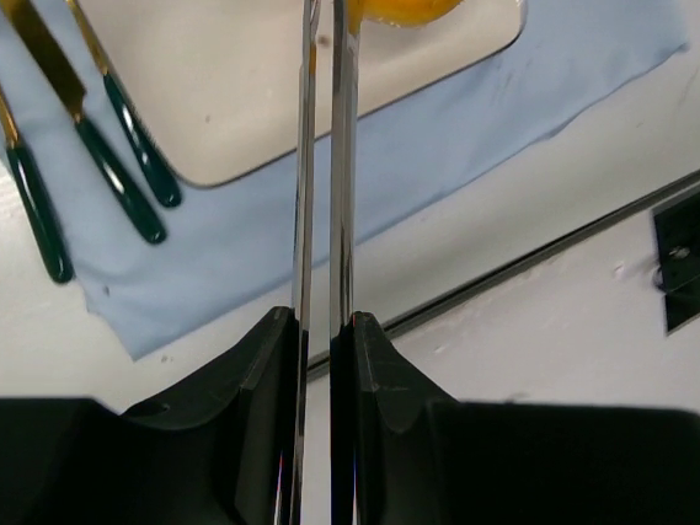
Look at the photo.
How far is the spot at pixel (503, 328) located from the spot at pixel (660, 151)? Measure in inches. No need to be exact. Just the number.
8
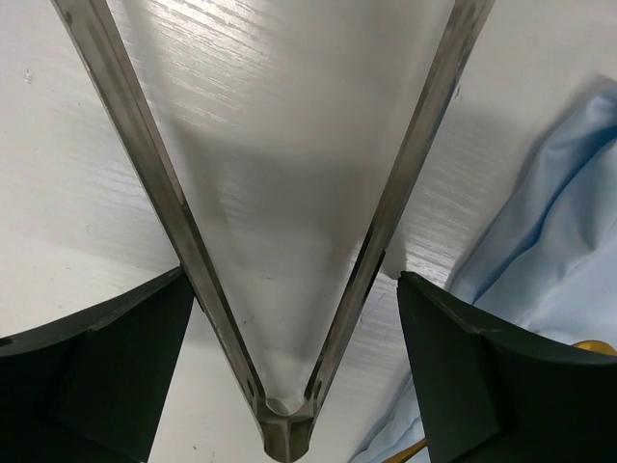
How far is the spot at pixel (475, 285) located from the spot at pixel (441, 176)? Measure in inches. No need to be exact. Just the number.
2
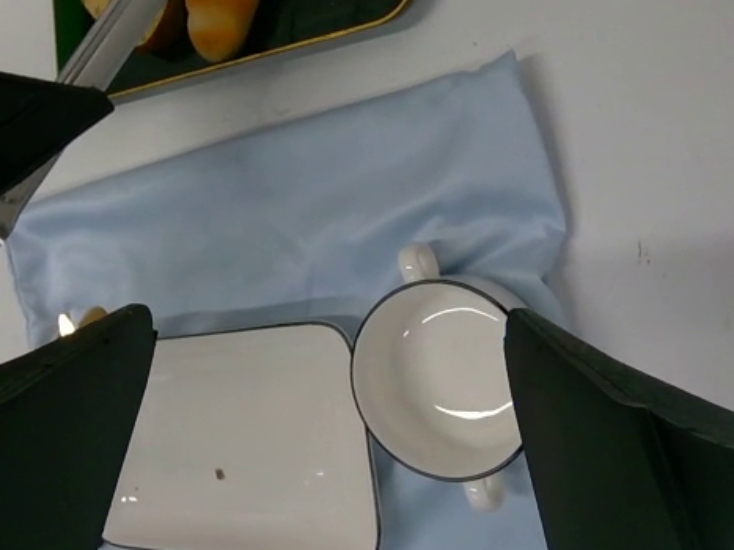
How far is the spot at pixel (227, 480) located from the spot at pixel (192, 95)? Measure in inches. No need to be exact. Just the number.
11
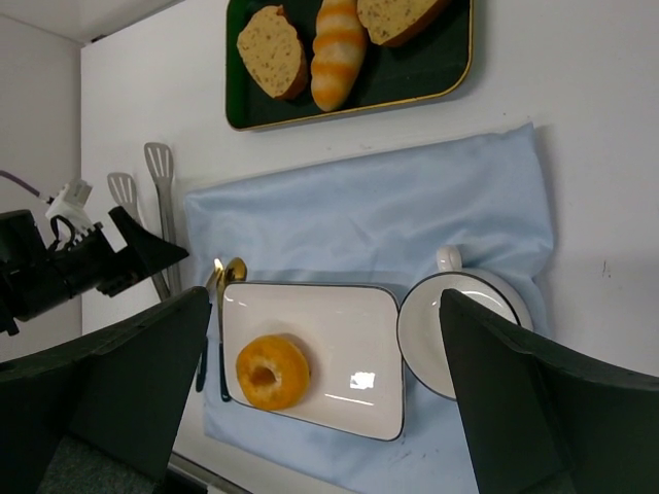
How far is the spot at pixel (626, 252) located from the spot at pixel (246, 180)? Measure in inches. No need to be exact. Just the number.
16
